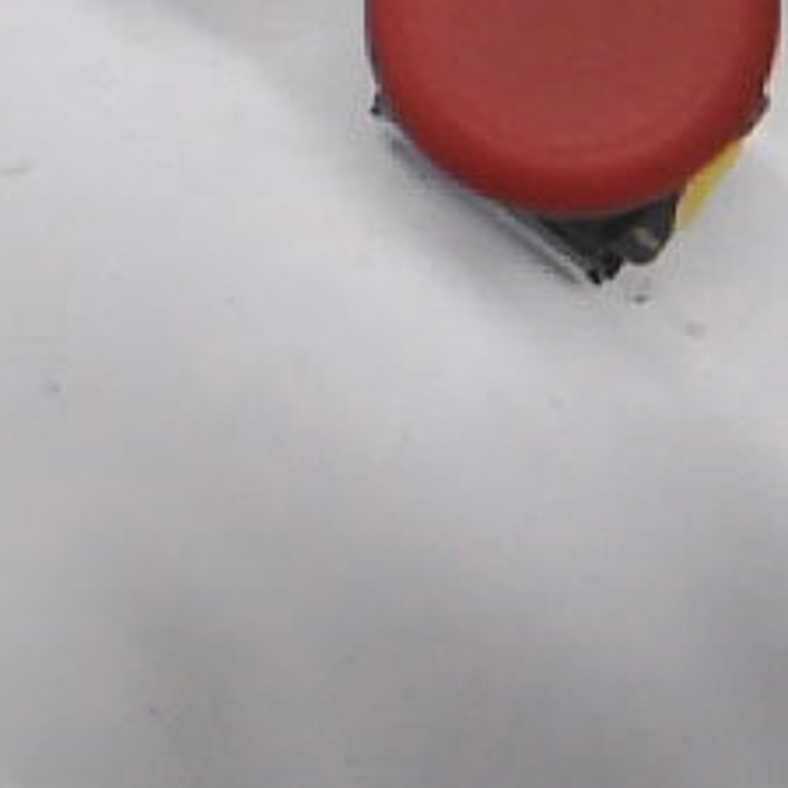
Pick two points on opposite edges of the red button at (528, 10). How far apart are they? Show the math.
Real span: about 3.7 cm
Edges: (369, 10), (775, 10)
Span in the image = 775 - 369 = 406 px
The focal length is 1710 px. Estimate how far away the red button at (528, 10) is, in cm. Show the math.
Distance from the camera = focal length * real span / span in the image = 1710 * 3.7 / 406 = 15.6 cm
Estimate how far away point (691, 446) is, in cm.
22.2
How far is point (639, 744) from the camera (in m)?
0.22
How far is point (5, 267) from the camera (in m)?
0.23
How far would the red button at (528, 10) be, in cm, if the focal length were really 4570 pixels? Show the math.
Distance from the camera = focal length * real span / span in the image = 4570 * 3.7 / 406 = 41.6 cm
